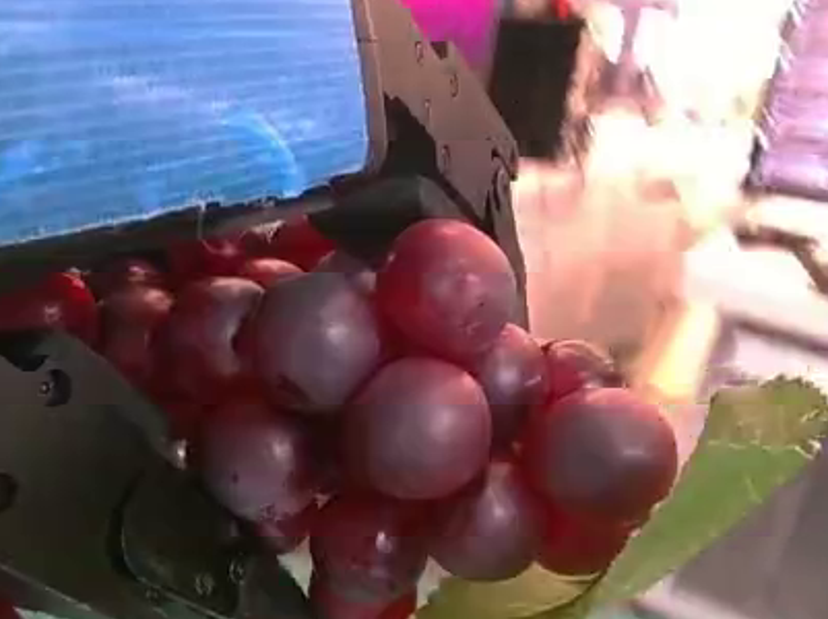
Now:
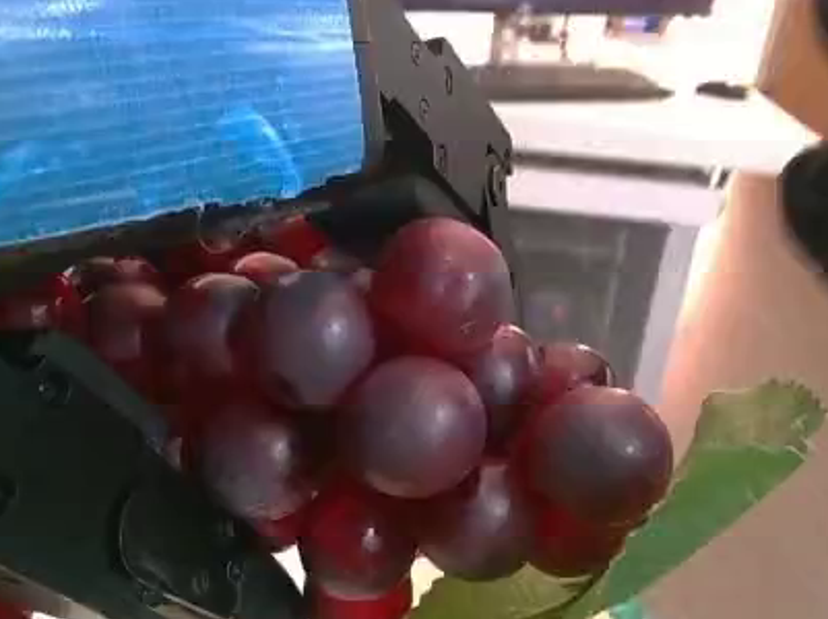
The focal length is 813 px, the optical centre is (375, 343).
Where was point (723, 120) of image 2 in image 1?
out of view
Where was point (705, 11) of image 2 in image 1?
out of view
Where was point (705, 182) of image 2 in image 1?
out of view
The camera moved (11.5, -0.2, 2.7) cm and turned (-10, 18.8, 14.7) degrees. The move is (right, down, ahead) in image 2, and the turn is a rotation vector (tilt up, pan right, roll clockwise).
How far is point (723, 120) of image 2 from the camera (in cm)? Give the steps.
Match in image 1: out of view, so can't triangulate
Estimated depth ≈ 119.7 cm
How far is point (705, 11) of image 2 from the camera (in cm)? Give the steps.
Match in image 1: out of view, so can't triangulate
Estimated depth ≈ 127.8 cm
